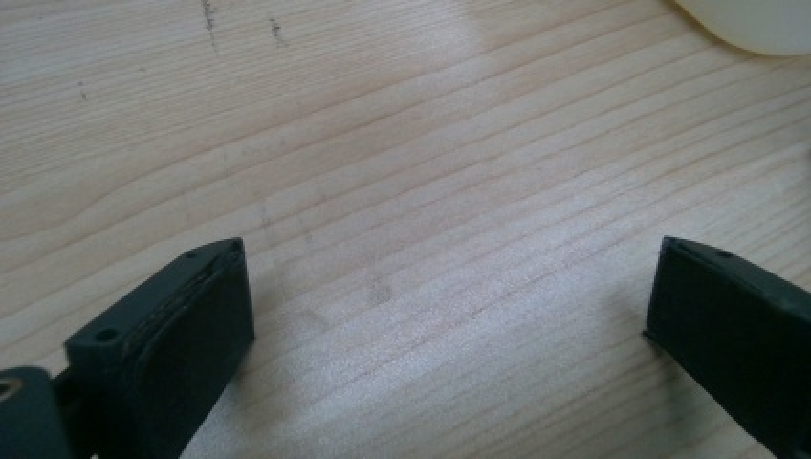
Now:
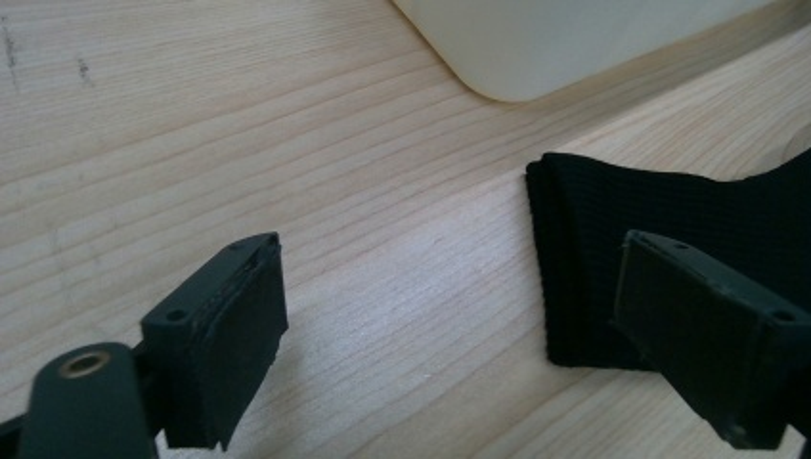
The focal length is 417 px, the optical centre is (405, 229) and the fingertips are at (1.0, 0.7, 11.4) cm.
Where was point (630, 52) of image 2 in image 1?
out of view
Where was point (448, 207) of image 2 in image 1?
[716, 190]
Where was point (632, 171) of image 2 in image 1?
out of view
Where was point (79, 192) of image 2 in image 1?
[282, 158]
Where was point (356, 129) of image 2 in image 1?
[582, 91]
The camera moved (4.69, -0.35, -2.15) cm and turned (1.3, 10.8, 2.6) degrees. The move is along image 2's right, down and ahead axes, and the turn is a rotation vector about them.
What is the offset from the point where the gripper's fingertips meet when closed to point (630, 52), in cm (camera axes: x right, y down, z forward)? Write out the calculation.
Match in image 1: out of view, so can't triangulate
Depth ~ 18.7 cm
Right of the camera = (x - centre x) * depth / focal length = (630 - 405) * 18.7 / 417 = 10.1 cm
Down from the camera = (y - centre y) * depth / focal length = (52 - 229) * 18.7 / 417 = -7.9 cm
Offset = (right, down, depth) - fingertips = (10.1, -7.9, 18.7) - (1.0, 0.7, 11.4) = (9.1, -8.6, 7.3) cm
If I closed now, would that point be between the fingertips? no
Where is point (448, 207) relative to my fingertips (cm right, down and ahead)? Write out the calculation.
Match in image 1: (716, 190)
Lens distortion: small
With the camera's turn undone = (716, 190) rotated by (-1.3, -10.8, -2.6) degrees = (606, 192)
Disparity in x = 606 - 448 = 158 px
Pixels from centre = 606 - 405 = 201 px
Depth = (focal length * move right - pixels from centre * move ahead) / disparity = (417 * 4.69 - 201 * (-2.15)) / 158 = (1955.73 - (-432.15)) / 158 = 2387.88 / 158 = 15.1 cm
Right of the camera = (x - centre x) * depth / focal length = (448 - 405) * 15.1 / 417 = 1.6 cm
Down from the camera = (y - centre y) * depth / focal length = (207 - 229) * 15.1 / 417 = -0.8 cm
Offset = (right, down, depth) - fingertips = (1.6, -0.8, 15.1) - (1.0, 0.7, 11.4) = (0.6, -1.5, 3.7) cm
If I closed now, would that point be between the fingertips? no
